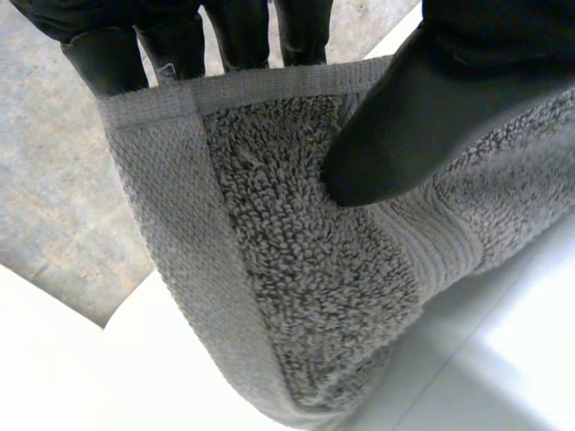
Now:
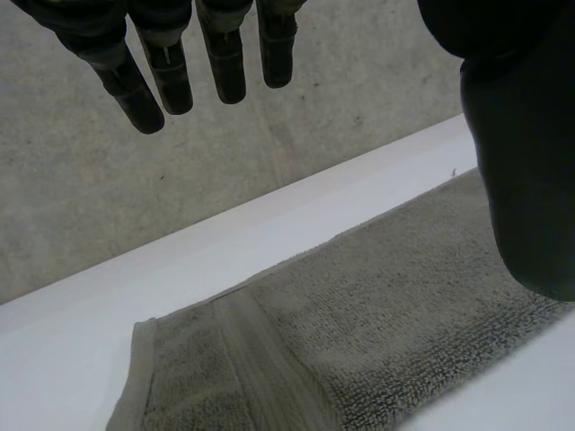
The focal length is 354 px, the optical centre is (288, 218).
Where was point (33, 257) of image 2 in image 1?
[127, 256]
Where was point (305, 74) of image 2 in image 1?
out of view
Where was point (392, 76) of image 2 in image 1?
out of view
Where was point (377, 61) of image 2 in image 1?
out of view
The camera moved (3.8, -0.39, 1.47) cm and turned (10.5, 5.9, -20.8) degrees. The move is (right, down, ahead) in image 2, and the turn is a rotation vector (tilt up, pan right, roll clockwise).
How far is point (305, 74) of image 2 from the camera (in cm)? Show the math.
Match in image 1: out of view, so can't triangulate
Depth by eye: about 69.1 cm
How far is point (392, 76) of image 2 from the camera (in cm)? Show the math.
Match in image 1: out of view, so can't triangulate
Depth by eye: about 77.1 cm
